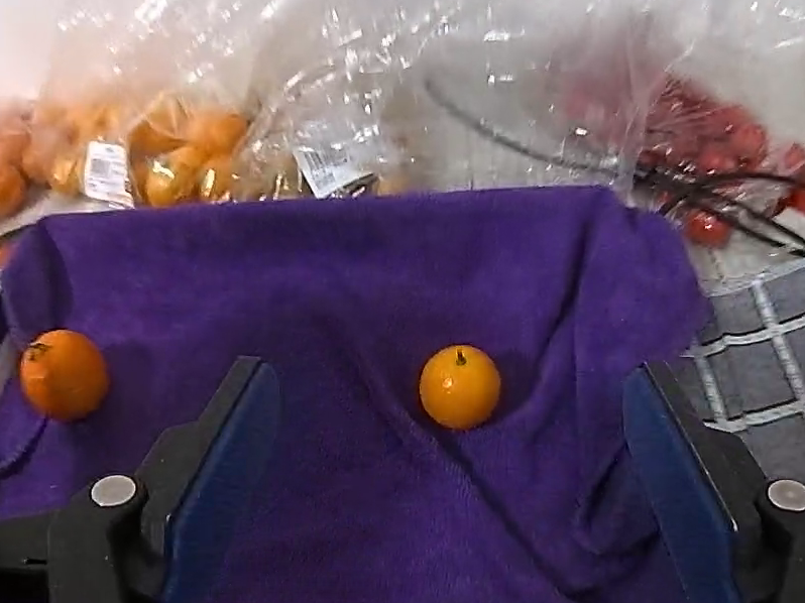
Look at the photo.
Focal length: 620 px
How wide do my fingers need to spread to hold the orange at pixel (459,385)? (Unit: cm) -> 3.2
What depth does the camera see the purple towel at pixel (397,549) at? (Unit: cm) -> 20.3
